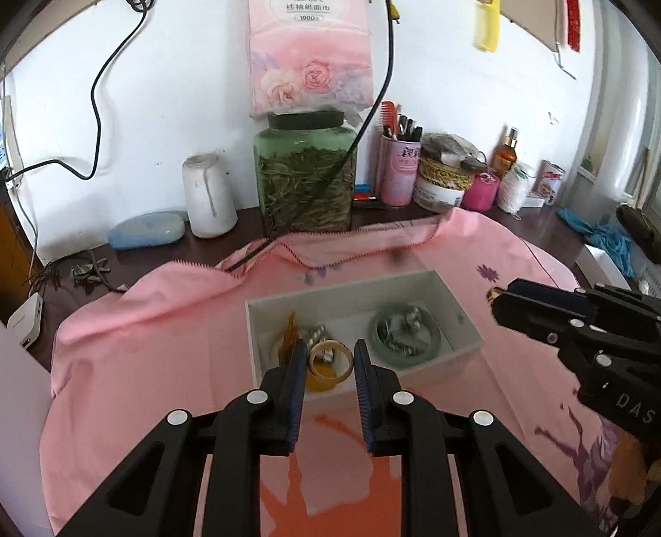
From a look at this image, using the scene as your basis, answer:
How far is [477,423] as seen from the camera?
0.195 feet

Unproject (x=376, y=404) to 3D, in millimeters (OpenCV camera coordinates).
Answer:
(15, 43, 75)

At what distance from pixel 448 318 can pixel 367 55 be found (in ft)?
0.949

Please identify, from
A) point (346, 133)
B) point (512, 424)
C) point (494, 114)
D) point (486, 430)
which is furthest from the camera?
point (494, 114)

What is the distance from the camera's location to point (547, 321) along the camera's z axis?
0.089 m

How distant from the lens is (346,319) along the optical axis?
256 mm

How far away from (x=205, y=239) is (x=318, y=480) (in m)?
0.339

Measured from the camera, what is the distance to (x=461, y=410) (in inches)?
7.30

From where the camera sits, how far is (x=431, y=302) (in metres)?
0.258

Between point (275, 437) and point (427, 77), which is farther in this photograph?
point (427, 77)

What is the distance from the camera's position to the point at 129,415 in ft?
0.526

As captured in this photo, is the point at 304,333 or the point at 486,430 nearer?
the point at 486,430

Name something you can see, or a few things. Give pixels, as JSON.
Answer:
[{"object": "pale yellow bangle", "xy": [330, 361]}, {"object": "green bangle", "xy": [404, 339]}]

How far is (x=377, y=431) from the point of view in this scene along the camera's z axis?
66 millimetres

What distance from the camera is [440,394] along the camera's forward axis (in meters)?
0.198

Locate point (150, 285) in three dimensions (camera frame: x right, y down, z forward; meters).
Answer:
(-0.190, 0.016, 0.231)

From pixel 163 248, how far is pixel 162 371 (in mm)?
216

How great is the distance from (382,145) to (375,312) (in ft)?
0.893
